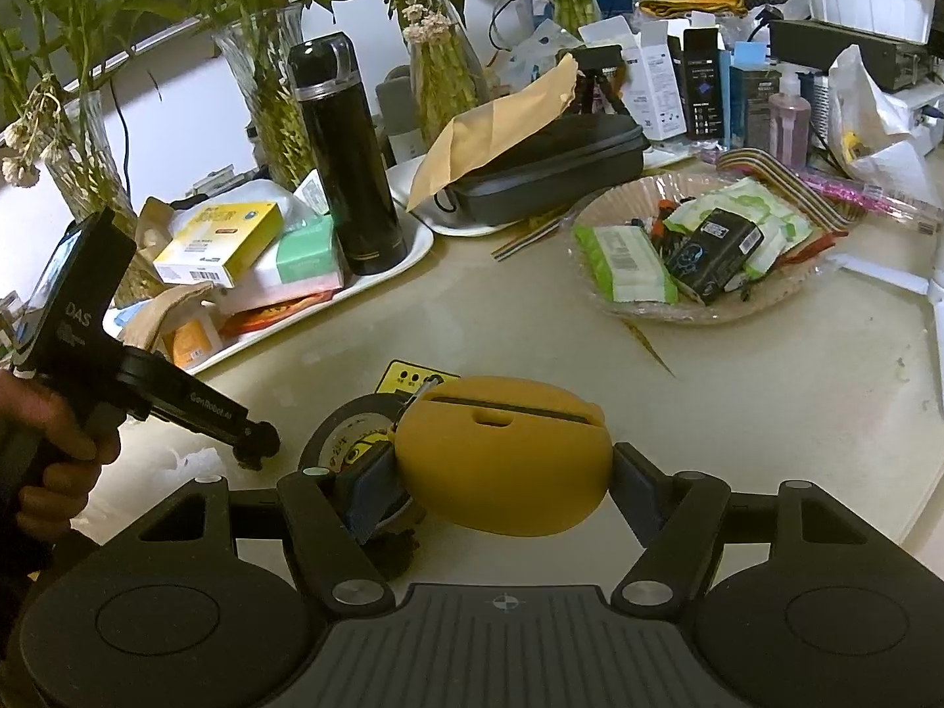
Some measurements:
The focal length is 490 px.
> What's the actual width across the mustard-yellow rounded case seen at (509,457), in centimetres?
About 5.9 cm across.
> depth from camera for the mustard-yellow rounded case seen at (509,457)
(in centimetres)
Depth: 12.0 cm.
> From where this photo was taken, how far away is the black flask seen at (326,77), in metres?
0.367 m from the camera.
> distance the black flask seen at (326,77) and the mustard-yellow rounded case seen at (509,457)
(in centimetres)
Around 38.6 cm.
